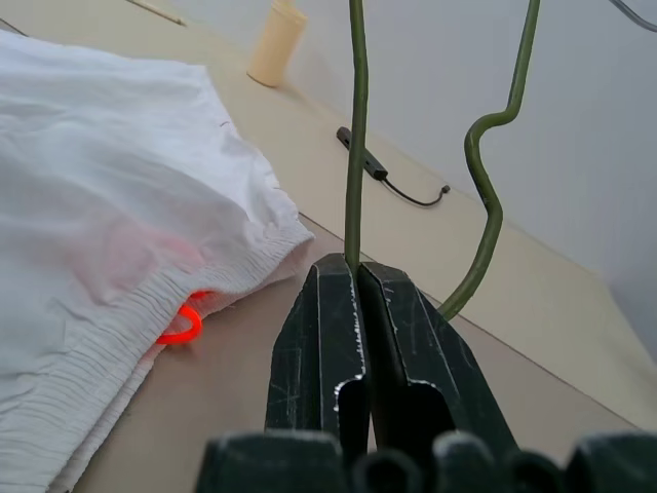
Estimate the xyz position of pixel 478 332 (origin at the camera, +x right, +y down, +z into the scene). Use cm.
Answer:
(12.5, 7.0, 32.5)

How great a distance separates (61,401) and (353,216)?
0.359 ft

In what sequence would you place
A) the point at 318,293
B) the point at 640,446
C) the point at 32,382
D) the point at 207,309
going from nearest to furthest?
the point at 640,446 → the point at 318,293 → the point at 32,382 → the point at 207,309

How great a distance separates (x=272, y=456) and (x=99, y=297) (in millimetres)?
132

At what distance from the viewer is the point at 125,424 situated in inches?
5.43

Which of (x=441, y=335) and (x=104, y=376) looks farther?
(x=104, y=376)

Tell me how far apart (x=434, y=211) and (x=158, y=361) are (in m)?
0.389

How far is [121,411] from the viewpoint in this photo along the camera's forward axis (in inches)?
5.43

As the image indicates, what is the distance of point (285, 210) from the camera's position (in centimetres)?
25.1

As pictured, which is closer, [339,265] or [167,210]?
[339,265]

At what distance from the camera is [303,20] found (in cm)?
50.7

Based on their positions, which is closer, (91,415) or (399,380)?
(399,380)

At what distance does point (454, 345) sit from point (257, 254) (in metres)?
0.155

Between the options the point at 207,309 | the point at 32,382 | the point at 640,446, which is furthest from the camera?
the point at 207,309

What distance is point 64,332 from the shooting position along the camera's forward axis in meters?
0.140

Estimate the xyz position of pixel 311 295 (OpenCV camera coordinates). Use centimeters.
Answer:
(-0.2, 0.9, 7.2)

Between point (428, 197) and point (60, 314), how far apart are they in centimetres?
43.6

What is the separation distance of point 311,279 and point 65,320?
11.3 centimetres

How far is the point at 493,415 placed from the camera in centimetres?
5.7

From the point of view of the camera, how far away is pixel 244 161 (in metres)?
0.302

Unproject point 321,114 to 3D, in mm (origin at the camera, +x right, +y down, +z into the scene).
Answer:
(-2, -182, 561)

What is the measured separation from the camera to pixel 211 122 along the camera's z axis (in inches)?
13.36

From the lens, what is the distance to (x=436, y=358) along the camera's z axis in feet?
0.200
